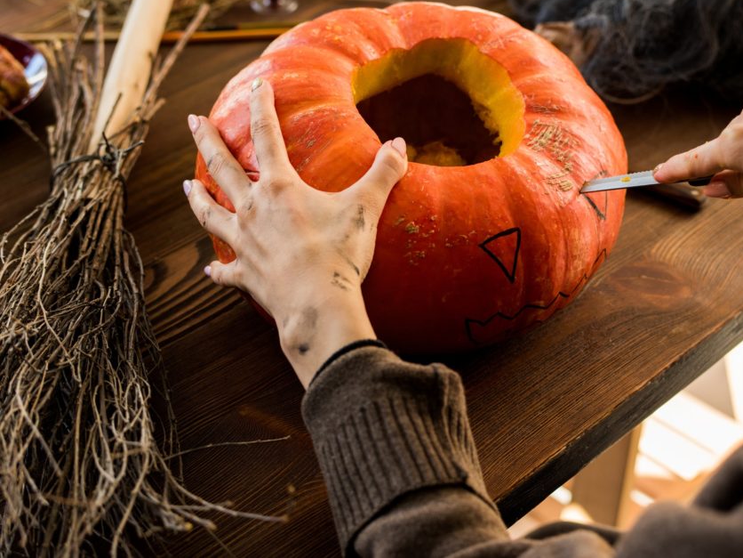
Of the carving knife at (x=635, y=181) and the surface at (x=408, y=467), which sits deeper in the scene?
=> The carving knife at (x=635, y=181)
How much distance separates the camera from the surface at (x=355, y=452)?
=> 802 mm
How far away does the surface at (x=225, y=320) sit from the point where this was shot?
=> 1015 mm
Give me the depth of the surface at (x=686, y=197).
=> 1149 mm
